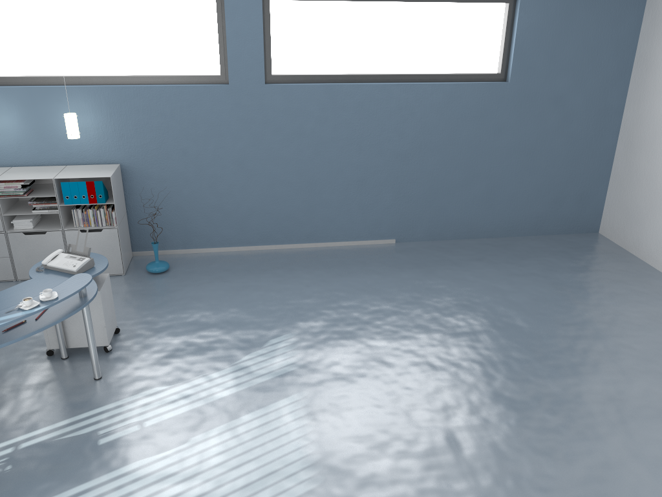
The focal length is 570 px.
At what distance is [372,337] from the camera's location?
209 inches

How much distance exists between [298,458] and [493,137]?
4797 mm

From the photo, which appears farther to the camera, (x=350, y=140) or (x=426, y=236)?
(x=426, y=236)

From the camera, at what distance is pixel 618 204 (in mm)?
7407

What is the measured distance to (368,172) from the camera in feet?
23.0

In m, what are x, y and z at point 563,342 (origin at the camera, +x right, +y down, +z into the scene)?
(2.14, 0.86, 5.27)

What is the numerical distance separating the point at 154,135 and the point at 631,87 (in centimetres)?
576

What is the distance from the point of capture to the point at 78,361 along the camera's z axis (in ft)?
16.1

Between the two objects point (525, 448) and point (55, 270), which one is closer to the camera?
point (525, 448)

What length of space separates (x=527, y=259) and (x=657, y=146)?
1.94 meters

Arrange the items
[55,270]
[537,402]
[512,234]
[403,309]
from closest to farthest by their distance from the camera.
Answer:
[537,402] → [55,270] → [403,309] → [512,234]

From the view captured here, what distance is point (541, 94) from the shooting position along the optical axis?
6961 millimetres

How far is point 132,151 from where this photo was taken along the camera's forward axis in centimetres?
649

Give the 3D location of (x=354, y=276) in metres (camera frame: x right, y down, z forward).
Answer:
(0.27, 0.31, 6.51)

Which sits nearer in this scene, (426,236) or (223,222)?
(223,222)

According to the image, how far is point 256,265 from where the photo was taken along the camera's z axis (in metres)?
6.75

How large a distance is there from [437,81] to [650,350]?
3702 mm

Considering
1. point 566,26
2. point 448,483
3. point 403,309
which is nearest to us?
point 448,483

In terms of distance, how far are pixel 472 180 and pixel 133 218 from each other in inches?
165

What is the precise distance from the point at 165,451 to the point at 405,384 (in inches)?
75.1

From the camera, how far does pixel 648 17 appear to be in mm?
6705

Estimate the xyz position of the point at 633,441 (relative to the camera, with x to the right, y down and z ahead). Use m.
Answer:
(2.15, 1.37, 4.07)

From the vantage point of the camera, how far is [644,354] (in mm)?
5100
